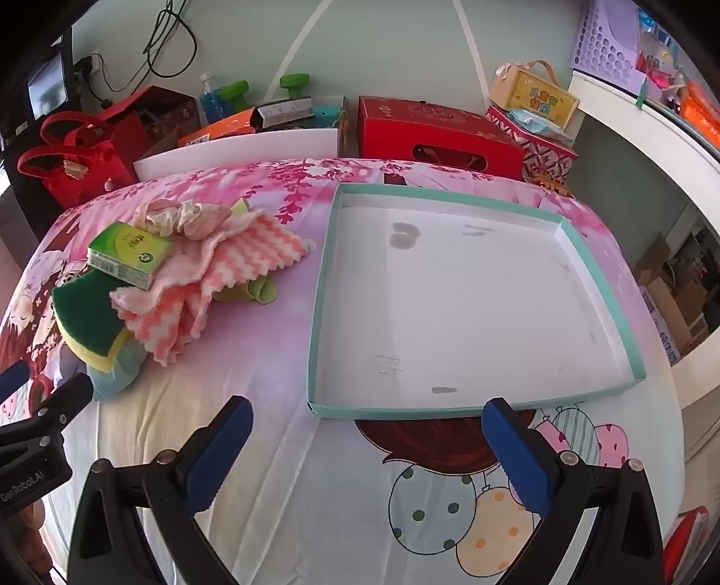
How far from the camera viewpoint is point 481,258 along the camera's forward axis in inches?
10.10

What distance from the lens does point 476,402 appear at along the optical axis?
0.17m

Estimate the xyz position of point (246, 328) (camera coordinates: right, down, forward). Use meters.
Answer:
(-0.090, 0.008, 0.198)

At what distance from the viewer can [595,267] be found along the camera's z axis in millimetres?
233

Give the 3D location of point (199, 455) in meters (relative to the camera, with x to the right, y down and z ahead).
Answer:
(-0.048, 0.040, 0.062)

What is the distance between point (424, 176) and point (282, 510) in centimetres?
40.2

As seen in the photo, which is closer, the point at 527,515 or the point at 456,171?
the point at 527,515

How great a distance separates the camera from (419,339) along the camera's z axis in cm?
20.2

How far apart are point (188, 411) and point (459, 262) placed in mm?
261

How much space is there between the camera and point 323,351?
0.630 feet

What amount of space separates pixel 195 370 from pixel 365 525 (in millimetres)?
157

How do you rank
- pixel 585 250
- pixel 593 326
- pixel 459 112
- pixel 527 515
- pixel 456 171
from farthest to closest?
1. pixel 459 112
2. pixel 456 171
3. pixel 585 250
4. pixel 593 326
5. pixel 527 515

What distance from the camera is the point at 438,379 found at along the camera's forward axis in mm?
185

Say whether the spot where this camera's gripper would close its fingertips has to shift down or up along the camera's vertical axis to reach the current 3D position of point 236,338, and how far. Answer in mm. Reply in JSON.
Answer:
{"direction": "up", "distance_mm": 21}

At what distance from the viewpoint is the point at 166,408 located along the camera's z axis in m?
0.15

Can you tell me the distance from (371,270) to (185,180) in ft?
1.14

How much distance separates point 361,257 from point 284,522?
0.22 m

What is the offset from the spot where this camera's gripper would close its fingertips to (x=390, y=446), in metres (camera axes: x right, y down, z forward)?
(0.015, 0.044, 0.030)

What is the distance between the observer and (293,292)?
0.22m

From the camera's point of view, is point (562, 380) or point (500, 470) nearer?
point (500, 470)

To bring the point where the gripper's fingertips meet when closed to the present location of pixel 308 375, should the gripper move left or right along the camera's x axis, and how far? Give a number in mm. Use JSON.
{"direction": "left", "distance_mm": 33}

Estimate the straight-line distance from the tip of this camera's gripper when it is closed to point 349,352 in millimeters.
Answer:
66

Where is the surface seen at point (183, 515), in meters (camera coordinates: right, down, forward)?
(-0.041, 0.045, 0.041)

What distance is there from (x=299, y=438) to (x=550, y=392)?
0.623 feet

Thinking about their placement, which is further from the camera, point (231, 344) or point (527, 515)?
point (231, 344)

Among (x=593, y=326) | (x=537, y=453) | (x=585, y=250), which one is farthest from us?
(x=585, y=250)

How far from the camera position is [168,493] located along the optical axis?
4.6cm
